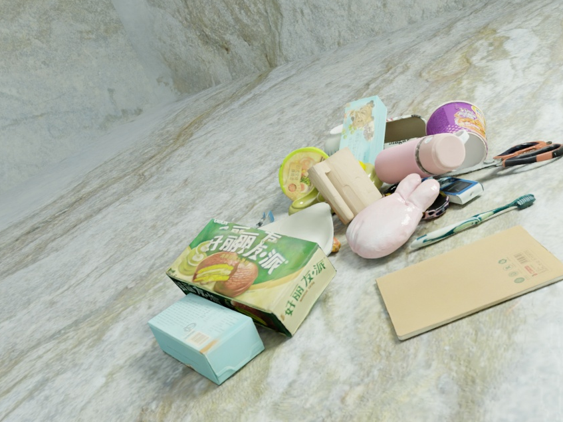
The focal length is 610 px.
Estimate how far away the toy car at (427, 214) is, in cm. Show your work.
Edges: (383, 195), (448, 207)
Physical size parallel to the image plane ≈ 10.5 cm
Size in the image = √((448 - 383)² + (207 - 195)²) = 66 px
Depth = focal length · physical size / size in the image = 610 · 10.5 / 66 = 97.0 cm
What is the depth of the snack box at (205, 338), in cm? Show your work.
Edges: (165, 309), (250, 361)
Physical size parallel to the image plane ≈ 13.0 cm
Size in the image = √((250 - 165)² + (361 - 309)²) = 100 px
Depth = focal length · physical size / size in the image = 610 · 13.0 / 100 = 79.3 cm
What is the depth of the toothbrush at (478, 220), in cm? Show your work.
Edges: (409, 247), (534, 197)
Physical size parallel to the image plane ≈ 19.1 cm
Size in the image = √((534 - 409)² + (247 - 197)²) = 135 px
Depth = focal length · physical size / size in the image = 610 · 19.1 / 135 = 86.3 cm
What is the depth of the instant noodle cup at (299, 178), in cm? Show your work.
Edges: (315, 147), (291, 200)
Physical size parallel to the image plane ≈ 11.6 cm
Size in the image = √((315 - 291)² + (200 - 147)²) = 58 px
Depth = focal length · physical size / size in the image = 610 · 11.6 / 58 = 122.0 cm
